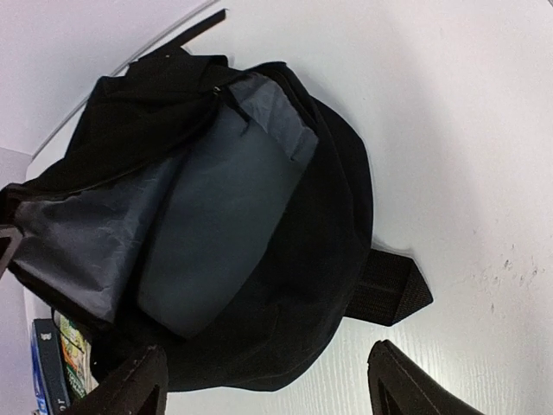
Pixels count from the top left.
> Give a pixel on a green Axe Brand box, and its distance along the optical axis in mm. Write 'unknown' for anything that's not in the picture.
unknown
> Tell me how far into the scene the black webbing strap at [389, 290] sits, measured from the camera. (in mm)
Write 'unknown' for anything that's not in the picture.
205 mm.
